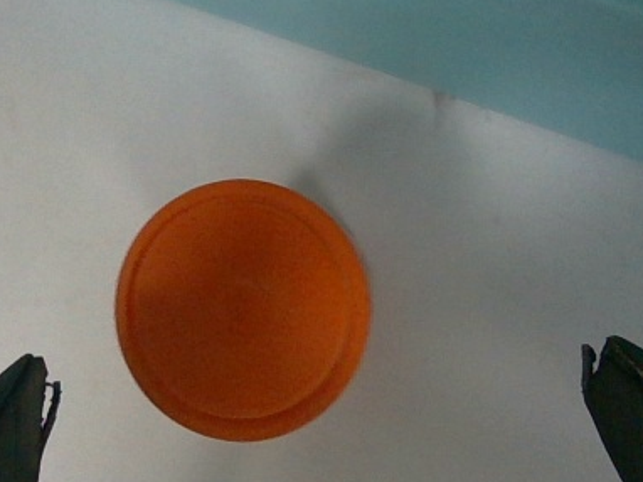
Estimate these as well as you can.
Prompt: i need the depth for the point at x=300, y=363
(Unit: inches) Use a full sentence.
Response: Measured from the camera, the point at x=300, y=363 is 4.6 in away.

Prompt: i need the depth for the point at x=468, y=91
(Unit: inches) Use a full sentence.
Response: Measured from the camera, the point at x=468, y=91 is 7.1 in away.

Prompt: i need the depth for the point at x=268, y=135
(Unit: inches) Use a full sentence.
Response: Measured from the camera, the point at x=268, y=135 is 7.8 in away.

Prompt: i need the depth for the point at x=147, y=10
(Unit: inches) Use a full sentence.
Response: Measured from the camera, the point at x=147, y=10 is 7.9 in away.

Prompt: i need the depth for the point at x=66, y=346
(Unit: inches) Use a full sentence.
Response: Measured from the camera, the point at x=66, y=346 is 7.7 in away.

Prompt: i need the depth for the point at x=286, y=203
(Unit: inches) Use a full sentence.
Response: Measured from the camera, the point at x=286, y=203 is 4.7 in away.

